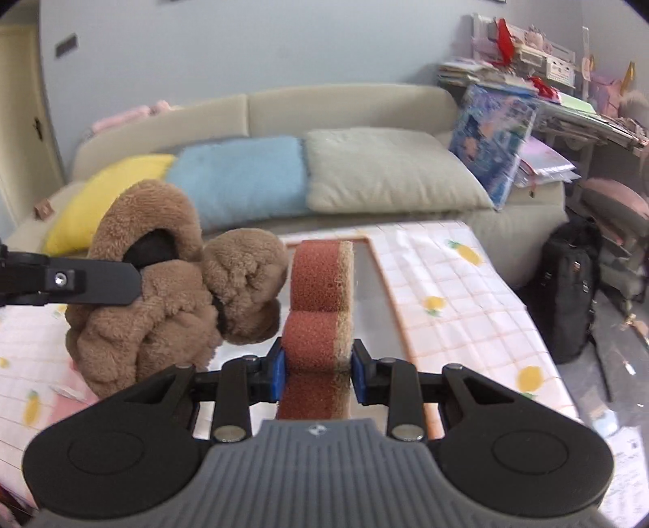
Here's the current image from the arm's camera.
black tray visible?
no
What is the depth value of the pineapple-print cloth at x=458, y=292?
The camera is 46.3cm from the pineapple-print cloth at x=458, y=292.
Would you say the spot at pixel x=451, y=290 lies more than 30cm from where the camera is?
yes
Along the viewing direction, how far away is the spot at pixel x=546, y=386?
Close to 30.5cm.
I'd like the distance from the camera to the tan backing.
About 13.4cm.
